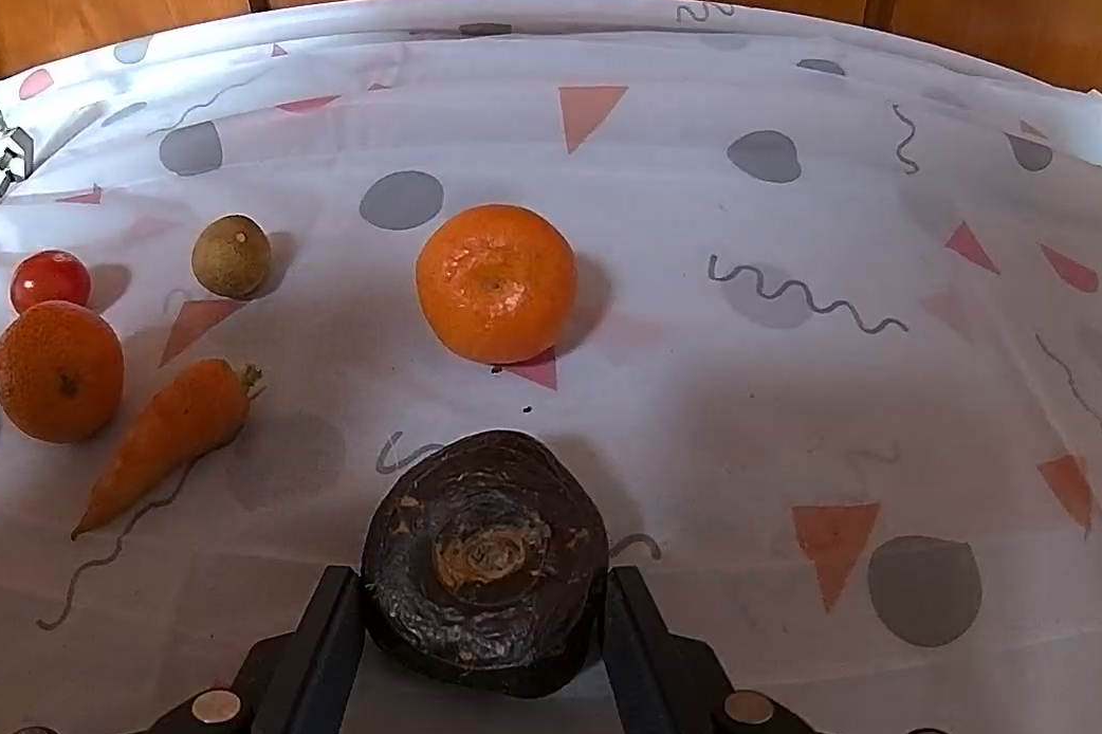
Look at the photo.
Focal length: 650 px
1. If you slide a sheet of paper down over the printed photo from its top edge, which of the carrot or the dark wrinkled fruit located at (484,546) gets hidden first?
the carrot
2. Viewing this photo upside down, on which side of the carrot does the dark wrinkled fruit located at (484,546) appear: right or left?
left
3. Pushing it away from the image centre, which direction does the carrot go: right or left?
left
